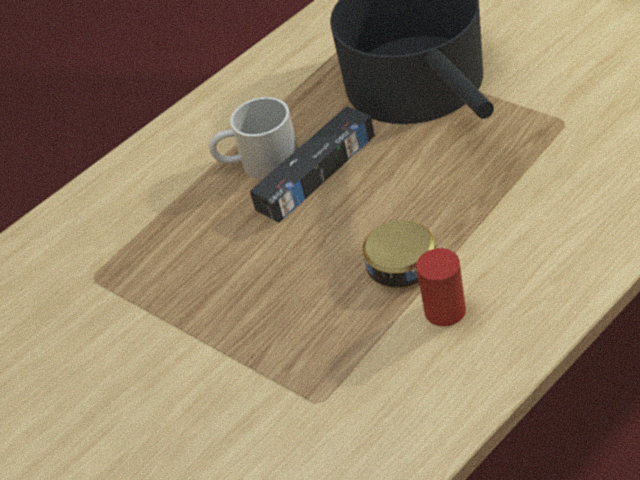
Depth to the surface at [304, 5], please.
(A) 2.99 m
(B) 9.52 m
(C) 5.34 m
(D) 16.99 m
(A) 2.99 m
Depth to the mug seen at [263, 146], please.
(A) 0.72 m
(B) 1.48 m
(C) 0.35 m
(B) 1.48 m
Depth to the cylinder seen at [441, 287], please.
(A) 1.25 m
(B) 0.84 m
(A) 1.25 m
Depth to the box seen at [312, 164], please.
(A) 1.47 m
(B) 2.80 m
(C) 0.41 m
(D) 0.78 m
(A) 1.47 m
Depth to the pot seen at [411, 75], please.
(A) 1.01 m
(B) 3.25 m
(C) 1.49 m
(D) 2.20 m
(C) 1.49 m
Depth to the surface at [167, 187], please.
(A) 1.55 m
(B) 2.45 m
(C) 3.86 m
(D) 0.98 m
(A) 1.55 m
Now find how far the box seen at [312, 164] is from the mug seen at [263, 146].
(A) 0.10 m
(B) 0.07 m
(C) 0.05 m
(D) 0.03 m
(B) 0.07 m
